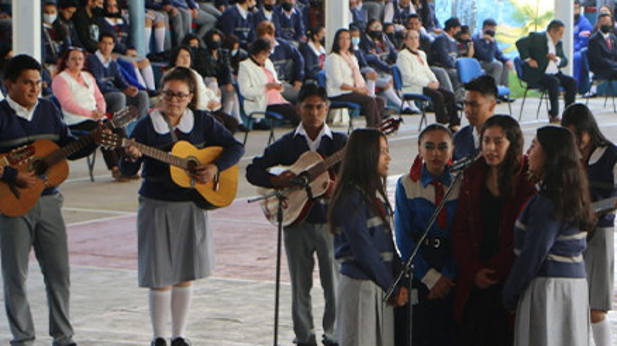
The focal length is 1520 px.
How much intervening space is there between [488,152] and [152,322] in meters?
3.21

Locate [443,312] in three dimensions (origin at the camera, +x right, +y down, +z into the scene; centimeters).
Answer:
(64, 67, 728)

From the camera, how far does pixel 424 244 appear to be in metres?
7.21

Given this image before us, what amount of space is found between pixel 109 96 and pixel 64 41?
1.61 meters

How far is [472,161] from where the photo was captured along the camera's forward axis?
6818 mm

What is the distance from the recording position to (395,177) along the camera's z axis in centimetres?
1814

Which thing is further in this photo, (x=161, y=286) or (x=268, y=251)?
(x=268, y=251)

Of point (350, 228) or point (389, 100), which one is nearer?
point (350, 228)

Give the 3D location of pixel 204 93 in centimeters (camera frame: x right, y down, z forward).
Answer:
(-125, -96, 1846)

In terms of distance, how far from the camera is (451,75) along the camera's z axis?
24994 mm

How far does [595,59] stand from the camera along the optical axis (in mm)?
26734

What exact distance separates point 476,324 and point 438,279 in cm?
28

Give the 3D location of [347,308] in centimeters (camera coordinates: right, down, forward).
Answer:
(18, 63, 713)

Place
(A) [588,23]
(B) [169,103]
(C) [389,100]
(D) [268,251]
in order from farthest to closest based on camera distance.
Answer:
(A) [588,23] > (C) [389,100] > (D) [268,251] > (B) [169,103]

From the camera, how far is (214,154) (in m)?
9.30

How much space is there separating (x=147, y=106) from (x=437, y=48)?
7028 mm

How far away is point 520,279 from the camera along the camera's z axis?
6731 mm

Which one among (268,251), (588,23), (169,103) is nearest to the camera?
(169,103)

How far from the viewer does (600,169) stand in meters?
8.35

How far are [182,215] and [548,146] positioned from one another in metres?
3.19

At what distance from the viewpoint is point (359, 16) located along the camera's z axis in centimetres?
2625

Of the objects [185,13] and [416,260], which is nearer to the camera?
[416,260]

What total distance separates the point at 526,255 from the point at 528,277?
10 cm
